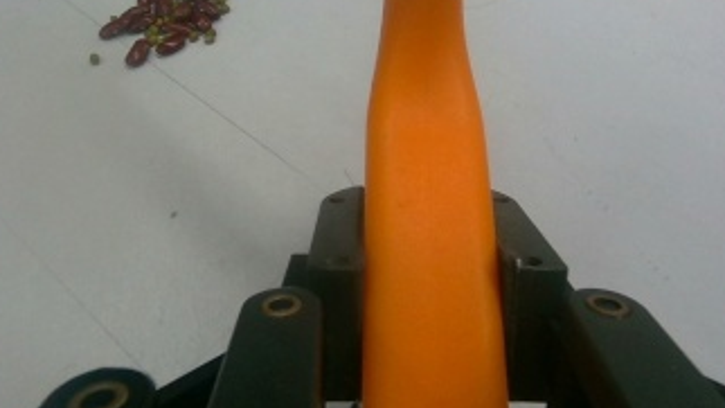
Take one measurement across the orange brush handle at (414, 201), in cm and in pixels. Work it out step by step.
Actual span ≈ 2.4 cm
Opposite edges: (363, 203), (491, 199)
Span in pixels = √((491 − 363)² + (203 − 199)²) = 128 px
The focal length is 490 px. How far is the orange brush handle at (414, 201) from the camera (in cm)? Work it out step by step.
Distance from the camera = focal length × actual span / span in pixels = 490 × 2.4 / 128 = 9.2 cm
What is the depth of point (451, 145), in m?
0.095
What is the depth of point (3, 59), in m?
0.233
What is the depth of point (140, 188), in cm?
19.9
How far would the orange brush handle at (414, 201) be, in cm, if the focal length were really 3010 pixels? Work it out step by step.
Distance from the camera = focal length × actual span / span in pixels = 3010 × 2.4 / 128 = 56.4 cm
